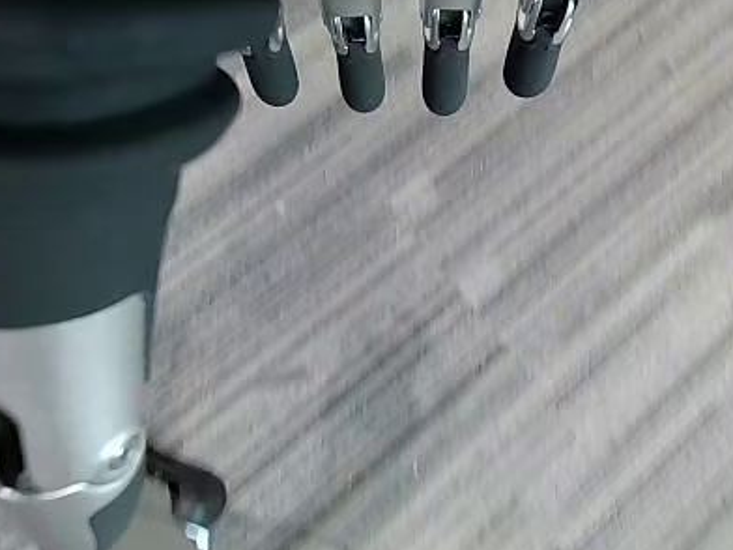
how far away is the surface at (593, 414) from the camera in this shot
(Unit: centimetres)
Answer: 54.2
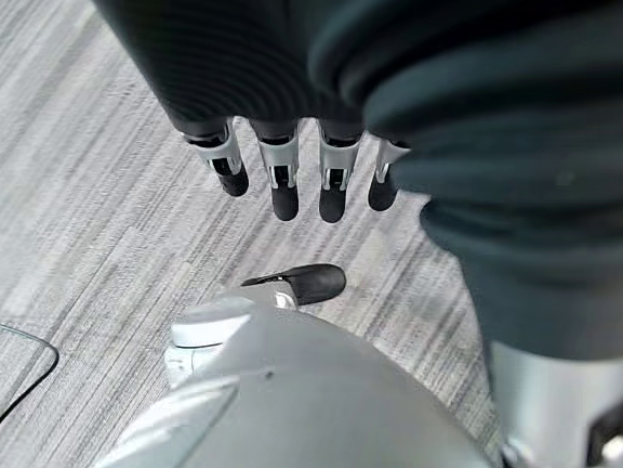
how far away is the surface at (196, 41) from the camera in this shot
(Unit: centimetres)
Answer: 6.9
